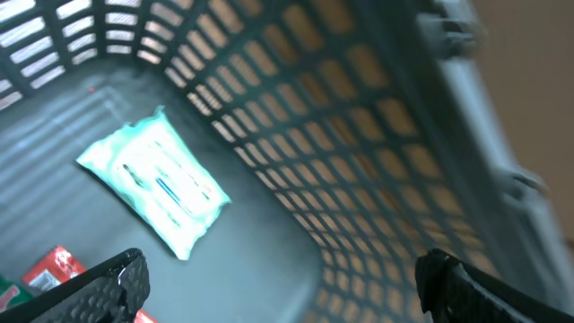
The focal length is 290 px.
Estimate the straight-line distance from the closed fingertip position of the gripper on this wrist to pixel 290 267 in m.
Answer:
0.284

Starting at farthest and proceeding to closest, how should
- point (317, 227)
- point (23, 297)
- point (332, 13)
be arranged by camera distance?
1. point (317, 227)
2. point (23, 297)
3. point (332, 13)

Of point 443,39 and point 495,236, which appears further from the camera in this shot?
point 495,236

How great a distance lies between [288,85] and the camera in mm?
205

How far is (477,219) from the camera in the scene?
0.192 metres

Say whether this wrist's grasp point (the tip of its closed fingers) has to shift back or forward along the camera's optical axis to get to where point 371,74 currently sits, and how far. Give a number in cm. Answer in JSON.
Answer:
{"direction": "forward", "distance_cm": 6.5}

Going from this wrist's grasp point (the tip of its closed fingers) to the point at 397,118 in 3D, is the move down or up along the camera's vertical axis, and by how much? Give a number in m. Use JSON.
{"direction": "up", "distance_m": 0.059}

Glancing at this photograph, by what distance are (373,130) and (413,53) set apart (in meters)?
0.059

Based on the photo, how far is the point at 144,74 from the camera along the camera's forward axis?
283 millimetres

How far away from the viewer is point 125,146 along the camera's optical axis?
25.3 cm

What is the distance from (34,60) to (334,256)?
336 millimetres

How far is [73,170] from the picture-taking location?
25.0 cm

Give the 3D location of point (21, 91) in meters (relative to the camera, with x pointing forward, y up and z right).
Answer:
(0.213, 0.052, -0.198)

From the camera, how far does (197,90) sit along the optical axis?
0.273 m

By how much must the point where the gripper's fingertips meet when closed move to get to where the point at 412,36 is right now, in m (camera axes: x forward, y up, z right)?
(0.039, 0.092, 0.059)

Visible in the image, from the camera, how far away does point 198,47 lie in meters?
0.228

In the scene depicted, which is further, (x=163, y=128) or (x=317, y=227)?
(x=317, y=227)

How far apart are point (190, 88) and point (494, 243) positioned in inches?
10.99

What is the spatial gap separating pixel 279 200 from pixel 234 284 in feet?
0.348

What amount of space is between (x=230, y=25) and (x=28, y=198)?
0.214 m

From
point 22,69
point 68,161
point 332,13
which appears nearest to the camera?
point 332,13

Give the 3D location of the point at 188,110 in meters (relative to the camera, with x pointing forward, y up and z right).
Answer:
(0.302, 0.053, -0.103)

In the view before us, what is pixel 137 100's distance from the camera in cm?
28.1

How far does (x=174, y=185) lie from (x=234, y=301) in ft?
0.494

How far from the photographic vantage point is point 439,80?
0.466 ft

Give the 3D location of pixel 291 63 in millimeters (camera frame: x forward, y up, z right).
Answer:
(188, 64, 2)

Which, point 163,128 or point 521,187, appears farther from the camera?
point 163,128
